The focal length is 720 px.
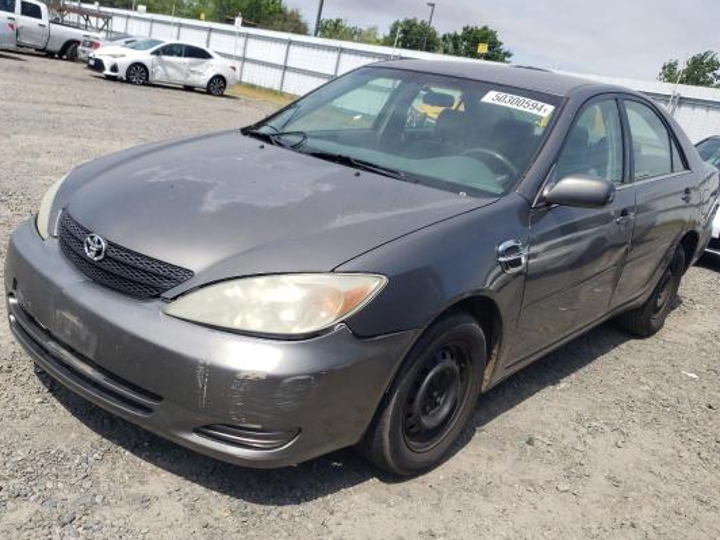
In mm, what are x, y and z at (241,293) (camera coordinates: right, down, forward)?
(-393, 77, 2367)

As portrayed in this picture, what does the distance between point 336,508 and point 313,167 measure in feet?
4.90

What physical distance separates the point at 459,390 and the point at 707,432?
69.8 inches

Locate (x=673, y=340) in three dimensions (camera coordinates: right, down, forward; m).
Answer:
(2.34, 0.53, 5.40)

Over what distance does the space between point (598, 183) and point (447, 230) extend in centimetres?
85

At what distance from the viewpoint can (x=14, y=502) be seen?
7.88ft

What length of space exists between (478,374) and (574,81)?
1874mm

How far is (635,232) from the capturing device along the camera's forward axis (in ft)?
13.4

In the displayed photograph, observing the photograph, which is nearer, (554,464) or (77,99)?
(554,464)

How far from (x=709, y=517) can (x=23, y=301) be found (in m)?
3.03

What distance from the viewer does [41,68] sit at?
2018 cm

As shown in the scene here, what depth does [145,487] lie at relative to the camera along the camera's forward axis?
261 centimetres

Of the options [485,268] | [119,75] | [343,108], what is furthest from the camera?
[119,75]

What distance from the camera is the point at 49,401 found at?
303 cm

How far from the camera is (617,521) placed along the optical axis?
2.98 m

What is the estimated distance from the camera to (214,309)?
2.35 meters

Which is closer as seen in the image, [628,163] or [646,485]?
[646,485]

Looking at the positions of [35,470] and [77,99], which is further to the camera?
[77,99]

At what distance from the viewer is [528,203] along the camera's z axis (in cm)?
316

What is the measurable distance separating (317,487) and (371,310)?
0.82 meters

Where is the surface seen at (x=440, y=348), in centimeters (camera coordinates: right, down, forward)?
(32, 31, 282)

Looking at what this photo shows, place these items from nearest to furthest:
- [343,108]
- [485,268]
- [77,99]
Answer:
[485,268] → [343,108] → [77,99]

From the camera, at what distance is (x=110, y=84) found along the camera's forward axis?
62.6 feet
